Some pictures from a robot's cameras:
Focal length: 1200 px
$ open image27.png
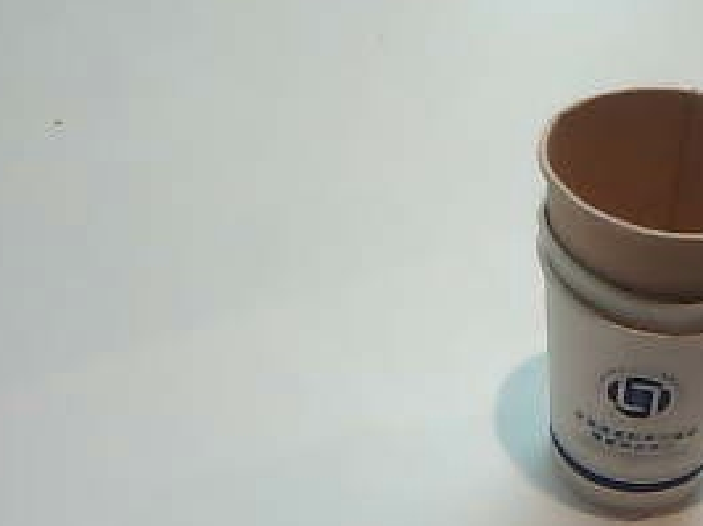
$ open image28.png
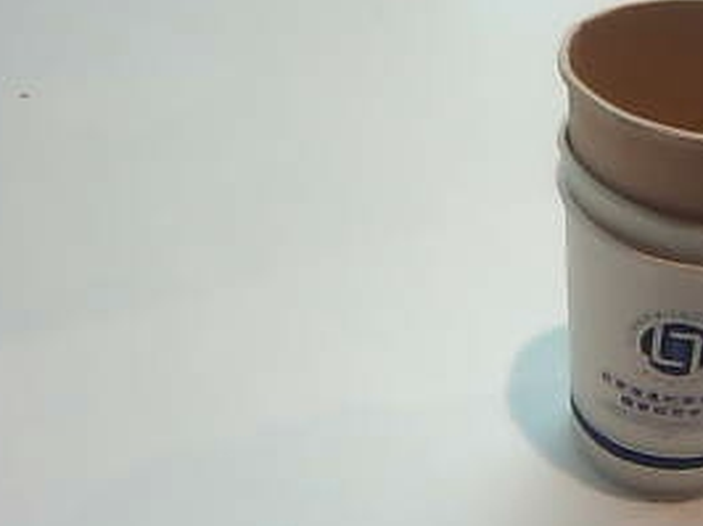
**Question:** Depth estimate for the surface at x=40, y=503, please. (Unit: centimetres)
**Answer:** Approximately 33.8 cm

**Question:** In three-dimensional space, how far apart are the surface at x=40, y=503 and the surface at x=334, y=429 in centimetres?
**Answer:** Approximately 7.9 cm

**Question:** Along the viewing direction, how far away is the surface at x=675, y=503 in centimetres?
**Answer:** Approximately 32.6 cm

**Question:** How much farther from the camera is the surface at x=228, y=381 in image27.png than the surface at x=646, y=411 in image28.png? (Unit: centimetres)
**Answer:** 12.6 cm

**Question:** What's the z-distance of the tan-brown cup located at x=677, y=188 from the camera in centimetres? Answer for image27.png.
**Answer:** Approximately 36.2 cm

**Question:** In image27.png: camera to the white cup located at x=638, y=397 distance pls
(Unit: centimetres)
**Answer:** Approximately 34.1 cm

